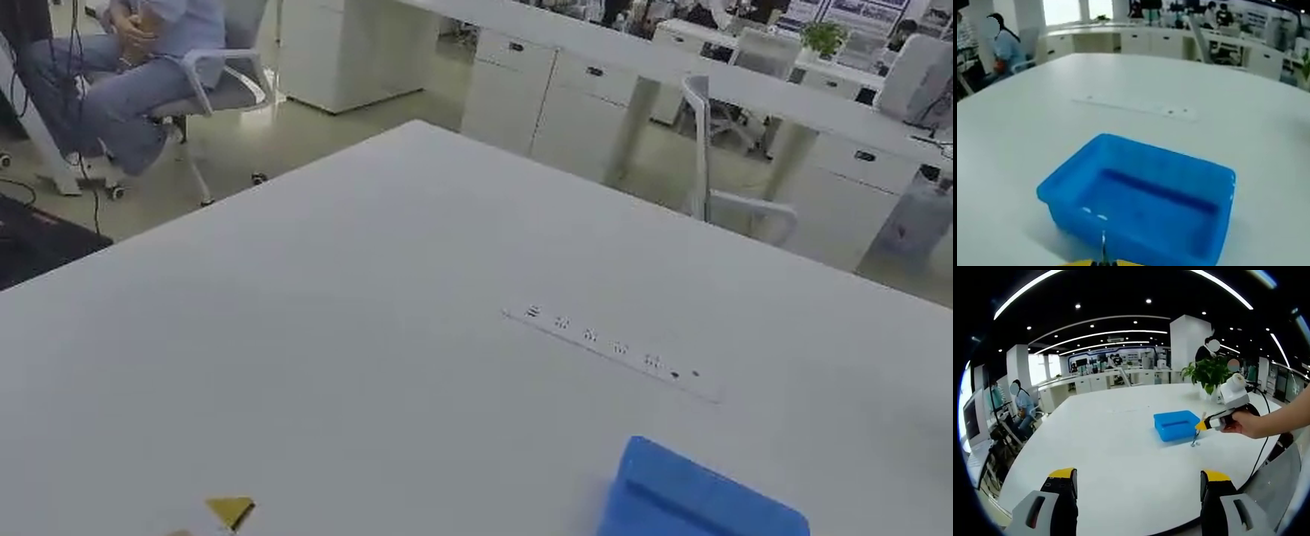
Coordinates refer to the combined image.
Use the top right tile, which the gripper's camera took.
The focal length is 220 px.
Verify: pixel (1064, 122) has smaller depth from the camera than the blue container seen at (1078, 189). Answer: no
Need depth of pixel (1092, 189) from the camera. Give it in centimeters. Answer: 26.0 centimeters
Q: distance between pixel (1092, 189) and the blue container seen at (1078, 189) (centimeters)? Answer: 2.1 centimeters
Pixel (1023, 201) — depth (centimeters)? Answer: 23.9 centimeters
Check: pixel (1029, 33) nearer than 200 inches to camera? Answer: yes
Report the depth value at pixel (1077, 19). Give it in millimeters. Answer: 5016 millimeters
